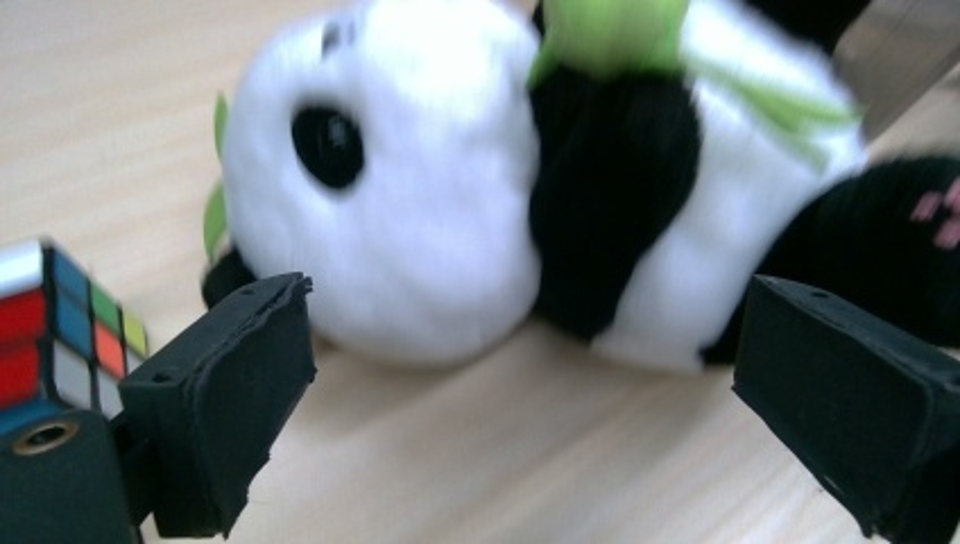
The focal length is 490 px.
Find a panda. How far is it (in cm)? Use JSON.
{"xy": [381, 148], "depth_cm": 12.6}
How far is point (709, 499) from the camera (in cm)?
17.0
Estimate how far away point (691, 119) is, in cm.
11.5
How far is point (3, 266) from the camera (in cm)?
14.6
